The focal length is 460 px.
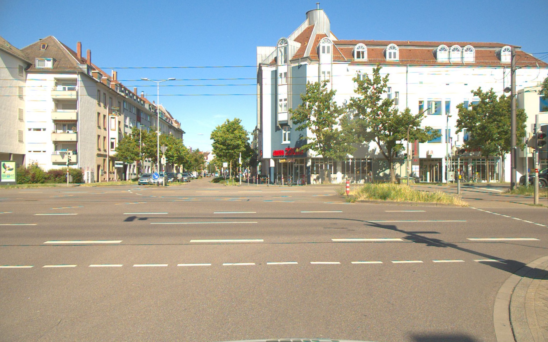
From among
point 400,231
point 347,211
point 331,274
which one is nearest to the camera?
point 331,274

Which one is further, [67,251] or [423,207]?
[423,207]

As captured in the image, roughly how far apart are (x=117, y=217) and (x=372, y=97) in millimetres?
41537

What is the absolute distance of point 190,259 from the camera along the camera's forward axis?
7.84 m

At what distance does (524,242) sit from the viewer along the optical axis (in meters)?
9.49

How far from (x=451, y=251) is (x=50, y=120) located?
202 ft

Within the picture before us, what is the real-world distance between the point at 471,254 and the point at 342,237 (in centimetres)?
277

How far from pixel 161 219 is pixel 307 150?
39.9 metres

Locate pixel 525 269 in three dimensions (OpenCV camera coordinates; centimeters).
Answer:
(371, 145, 693)

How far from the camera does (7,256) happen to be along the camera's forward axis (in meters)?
8.18

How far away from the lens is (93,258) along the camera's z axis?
785 centimetres

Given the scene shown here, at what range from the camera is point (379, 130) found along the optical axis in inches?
1898

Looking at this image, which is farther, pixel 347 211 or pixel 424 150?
pixel 424 150

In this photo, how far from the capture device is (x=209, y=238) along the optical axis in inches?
395

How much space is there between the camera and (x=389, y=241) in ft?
31.5

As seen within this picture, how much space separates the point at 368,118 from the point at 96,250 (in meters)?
42.2

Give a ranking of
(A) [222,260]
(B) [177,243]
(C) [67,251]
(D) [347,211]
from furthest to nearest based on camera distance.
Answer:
1. (D) [347,211]
2. (B) [177,243]
3. (C) [67,251]
4. (A) [222,260]

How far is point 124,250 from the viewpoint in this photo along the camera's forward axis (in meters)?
8.57

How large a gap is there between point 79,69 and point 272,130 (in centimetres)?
2802

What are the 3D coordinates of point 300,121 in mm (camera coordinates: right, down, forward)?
(2171, -4461, 46272)

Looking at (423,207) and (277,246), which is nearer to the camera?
(277,246)

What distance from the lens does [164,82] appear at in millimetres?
44172

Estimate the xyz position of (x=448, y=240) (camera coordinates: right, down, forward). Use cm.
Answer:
(358, 144, 968)
